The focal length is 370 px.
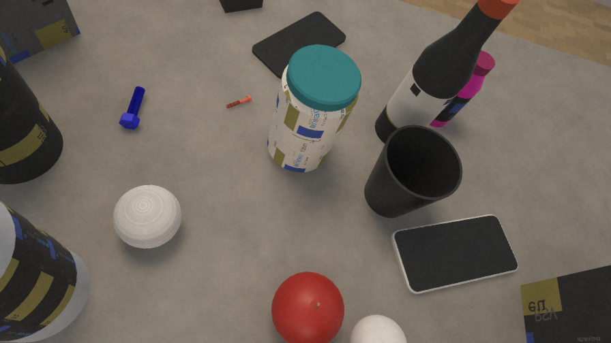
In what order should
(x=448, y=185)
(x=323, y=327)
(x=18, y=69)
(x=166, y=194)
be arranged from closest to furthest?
(x=323, y=327) < (x=166, y=194) < (x=448, y=185) < (x=18, y=69)

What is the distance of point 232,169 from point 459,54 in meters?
0.279

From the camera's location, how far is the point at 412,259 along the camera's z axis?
1.445 ft

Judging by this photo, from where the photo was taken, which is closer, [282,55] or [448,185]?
[448,185]

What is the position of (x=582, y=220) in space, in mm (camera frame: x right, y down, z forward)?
(394, 70, 530)

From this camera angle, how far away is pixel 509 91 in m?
0.616

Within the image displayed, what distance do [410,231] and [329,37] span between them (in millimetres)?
317

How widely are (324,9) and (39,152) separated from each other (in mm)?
451

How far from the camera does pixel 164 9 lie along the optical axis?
53.7 cm

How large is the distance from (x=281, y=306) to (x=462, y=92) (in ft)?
1.132

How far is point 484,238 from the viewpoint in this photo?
1.554 ft

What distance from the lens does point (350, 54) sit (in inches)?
22.71

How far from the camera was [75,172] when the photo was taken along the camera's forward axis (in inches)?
16.14

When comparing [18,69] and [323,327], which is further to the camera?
[18,69]

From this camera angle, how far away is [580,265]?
1.629ft

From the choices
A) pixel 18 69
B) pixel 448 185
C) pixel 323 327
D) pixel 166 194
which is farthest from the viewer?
pixel 18 69

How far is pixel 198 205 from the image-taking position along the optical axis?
423mm

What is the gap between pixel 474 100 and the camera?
0.590 meters

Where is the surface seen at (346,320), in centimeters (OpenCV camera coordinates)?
(4.4, 16.2, 40.2)

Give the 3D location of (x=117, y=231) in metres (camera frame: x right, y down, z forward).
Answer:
(-0.178, 0.057, 0.353)

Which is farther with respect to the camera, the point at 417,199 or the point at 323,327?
the point at 417,199

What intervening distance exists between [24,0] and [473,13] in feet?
1.540

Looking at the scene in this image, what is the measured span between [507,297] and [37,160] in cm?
55.1
